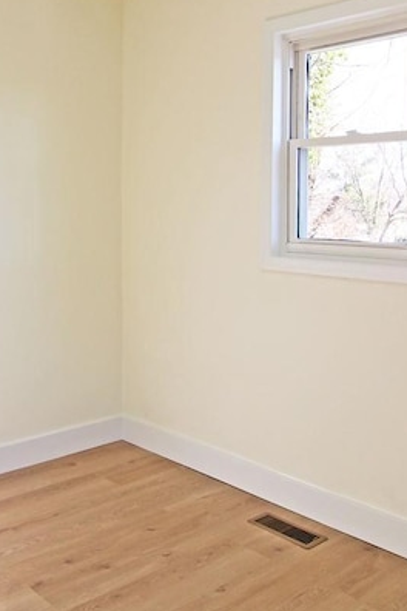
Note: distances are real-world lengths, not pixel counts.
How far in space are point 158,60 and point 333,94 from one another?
3.30ft

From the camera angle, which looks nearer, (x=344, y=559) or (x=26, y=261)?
(x=344, y=559)

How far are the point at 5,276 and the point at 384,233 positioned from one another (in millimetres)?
1765

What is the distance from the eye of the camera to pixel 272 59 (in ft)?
10.1

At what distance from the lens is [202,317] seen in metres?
3.56

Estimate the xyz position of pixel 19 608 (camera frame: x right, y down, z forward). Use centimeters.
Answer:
(-62, 101, 234)

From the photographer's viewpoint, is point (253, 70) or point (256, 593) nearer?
point (256, 593)

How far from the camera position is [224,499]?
332cm

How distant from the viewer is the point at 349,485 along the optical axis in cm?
305

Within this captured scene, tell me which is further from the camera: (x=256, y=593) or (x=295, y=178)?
(x=295, y=178)

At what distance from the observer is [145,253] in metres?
3.81

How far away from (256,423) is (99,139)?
1696 millimetres

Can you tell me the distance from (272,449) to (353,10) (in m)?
1.92

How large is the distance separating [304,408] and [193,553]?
2.59 ft

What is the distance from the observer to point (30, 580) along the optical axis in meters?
2.51

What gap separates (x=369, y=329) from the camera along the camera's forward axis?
9.57ft

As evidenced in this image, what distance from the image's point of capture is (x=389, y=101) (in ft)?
9.51

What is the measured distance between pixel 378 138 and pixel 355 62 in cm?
37

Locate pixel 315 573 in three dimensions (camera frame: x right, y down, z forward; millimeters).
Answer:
(385, 961, 2715)

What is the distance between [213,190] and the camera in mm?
3420

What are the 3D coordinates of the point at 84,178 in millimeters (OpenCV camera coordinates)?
(-652, -694, 3672)
